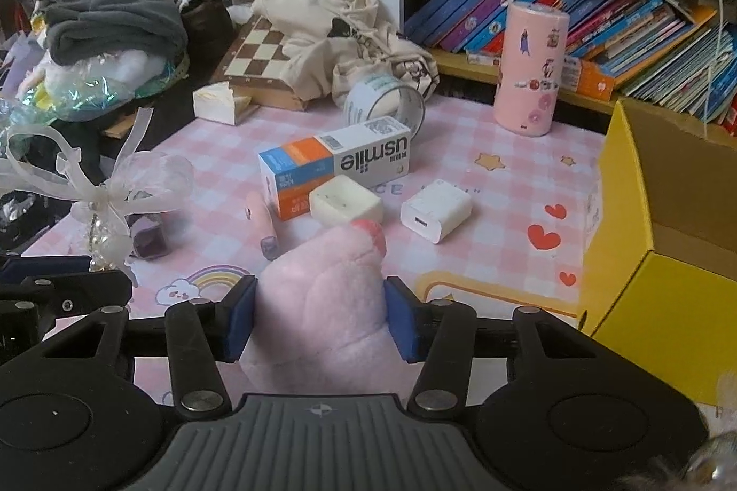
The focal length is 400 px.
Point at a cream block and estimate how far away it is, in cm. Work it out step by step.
Pixel: (345, 200)
Edges: (309, 202), (380, 198)
Size in the image = sqrt((380 - 309)^2 + (202 - 198)^2) = 71 px
True size: about 6.3 cm
Depth = focal length * true size / size in the image = 400 * 6.3 / 71 = 35.5 cm
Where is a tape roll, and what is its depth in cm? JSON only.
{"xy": [385, 102], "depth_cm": 42.4}
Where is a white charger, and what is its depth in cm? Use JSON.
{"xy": [436, 210], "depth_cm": 33.3}
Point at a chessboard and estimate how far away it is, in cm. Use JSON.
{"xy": [260, 54], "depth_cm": 56.4}
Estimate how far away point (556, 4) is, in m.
0.490
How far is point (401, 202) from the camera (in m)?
0.386
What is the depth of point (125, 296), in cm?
16.5
